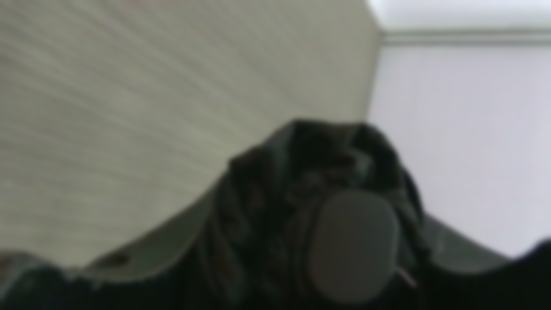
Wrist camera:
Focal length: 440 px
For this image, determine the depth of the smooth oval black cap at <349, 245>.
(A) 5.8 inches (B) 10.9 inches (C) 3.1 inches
(C)
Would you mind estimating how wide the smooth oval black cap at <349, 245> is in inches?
0.6 inches.
